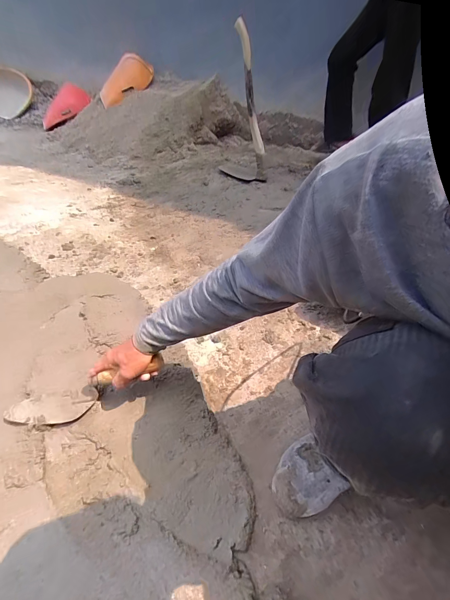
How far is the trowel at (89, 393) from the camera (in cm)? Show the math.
Opposite edges: (4, 420), (164, 362)
Actual size: about 31.5 cm
Size in the image = sqrt((164 - 4)^2 + (420 - 362)^2) = 170 px
Focal length: about 300 px
Depth = focal length * actual size / size in the image = 300 * 31.5 / 170 = 55.6 cm
